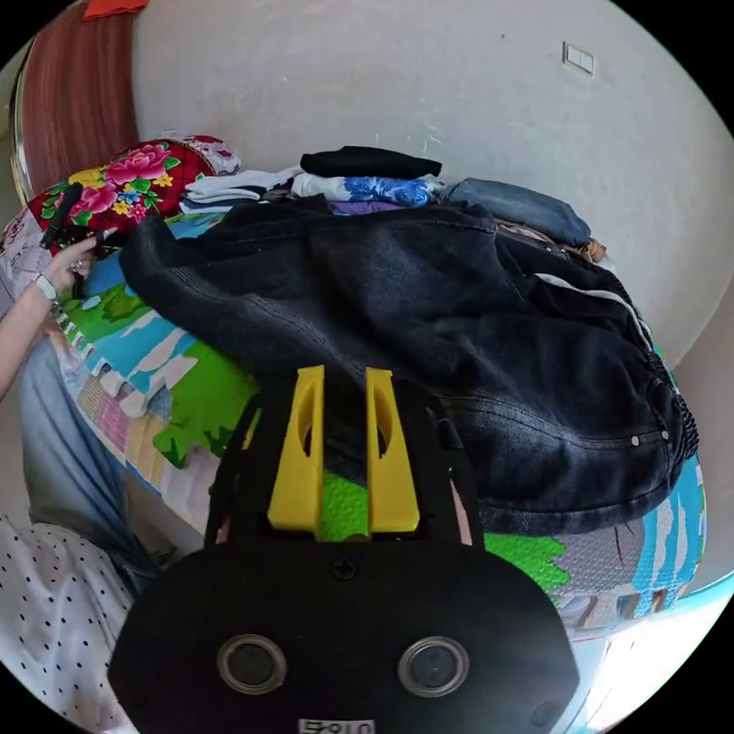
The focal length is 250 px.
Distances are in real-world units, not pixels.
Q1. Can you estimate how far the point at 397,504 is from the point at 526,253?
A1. Best guess: 49 centimeters.

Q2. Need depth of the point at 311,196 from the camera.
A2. I'd say 56 centimeters.

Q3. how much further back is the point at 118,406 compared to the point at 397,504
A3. The gap is 18 centimeters.

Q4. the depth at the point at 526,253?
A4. That's 39 centimeters.

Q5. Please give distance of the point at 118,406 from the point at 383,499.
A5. About 39 centimeters.

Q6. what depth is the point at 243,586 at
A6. Approximately 4 centimeters.

